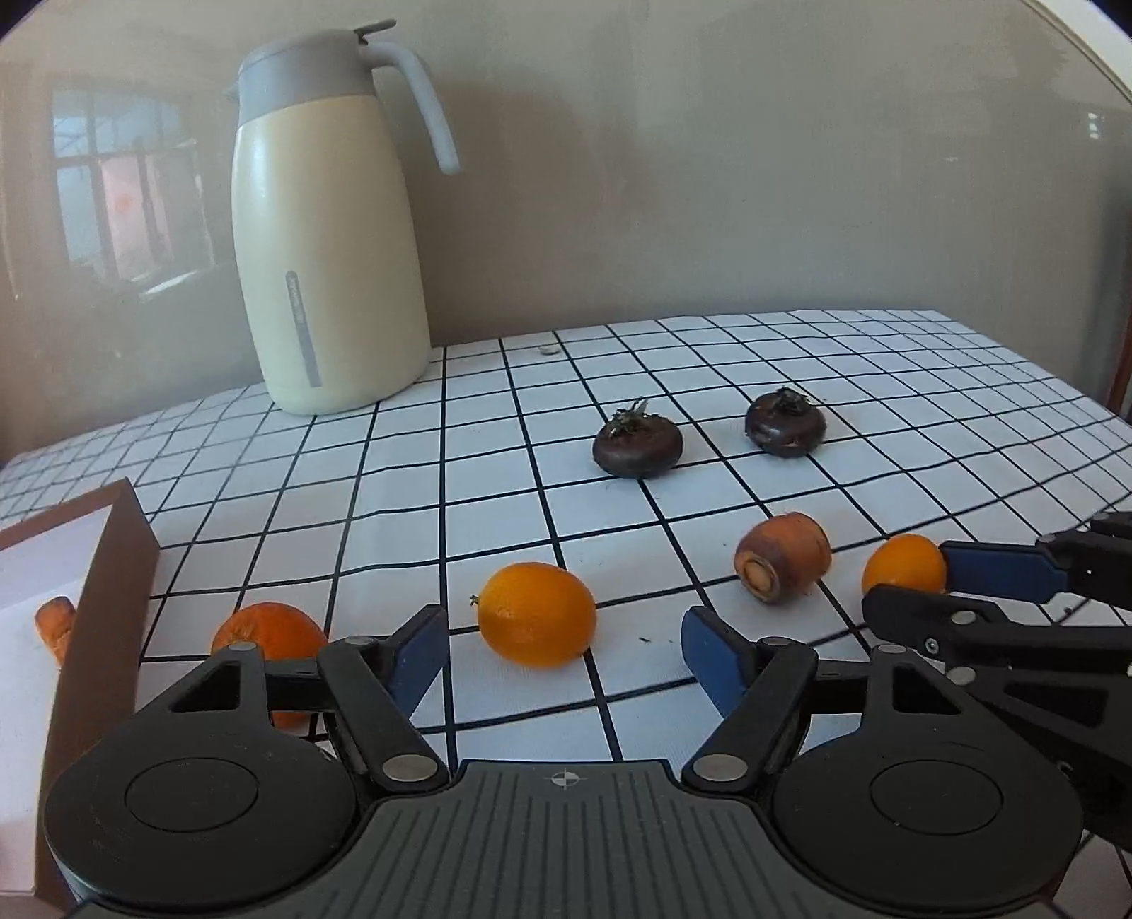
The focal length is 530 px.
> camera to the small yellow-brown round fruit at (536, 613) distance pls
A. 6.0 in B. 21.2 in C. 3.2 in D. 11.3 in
A
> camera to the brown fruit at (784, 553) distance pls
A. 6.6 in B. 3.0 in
A
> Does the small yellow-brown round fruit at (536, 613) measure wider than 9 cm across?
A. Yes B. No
B
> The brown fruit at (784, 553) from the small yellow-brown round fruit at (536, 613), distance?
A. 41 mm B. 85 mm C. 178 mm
B
